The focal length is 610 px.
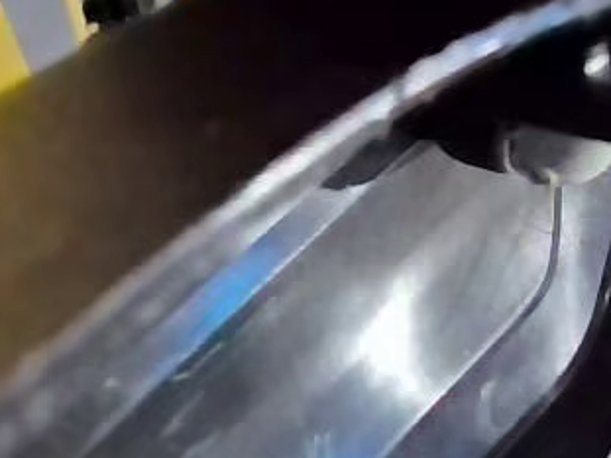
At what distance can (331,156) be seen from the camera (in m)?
0.054

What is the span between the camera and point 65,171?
2.20 inches

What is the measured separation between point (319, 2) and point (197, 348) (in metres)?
0.103

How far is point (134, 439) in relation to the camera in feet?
0.493

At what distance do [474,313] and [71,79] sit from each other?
5.60 inches

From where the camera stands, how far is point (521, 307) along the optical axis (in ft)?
0.620

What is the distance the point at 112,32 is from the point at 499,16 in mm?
43

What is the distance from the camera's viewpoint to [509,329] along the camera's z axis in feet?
0.634

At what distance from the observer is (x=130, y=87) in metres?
0.062

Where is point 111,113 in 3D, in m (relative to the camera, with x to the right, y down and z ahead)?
(-0.019, -0.012, 0.060)

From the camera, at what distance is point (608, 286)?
0.687ft

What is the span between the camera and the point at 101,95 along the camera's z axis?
0.203ft

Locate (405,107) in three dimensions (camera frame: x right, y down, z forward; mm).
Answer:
(9, -11, 57)

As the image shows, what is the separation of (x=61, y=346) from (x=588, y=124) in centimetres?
6.2

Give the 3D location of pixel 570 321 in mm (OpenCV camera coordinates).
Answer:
(89, 30, 213)

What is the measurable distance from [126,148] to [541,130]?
0.055 meters

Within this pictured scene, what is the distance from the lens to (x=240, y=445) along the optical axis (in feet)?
0.576
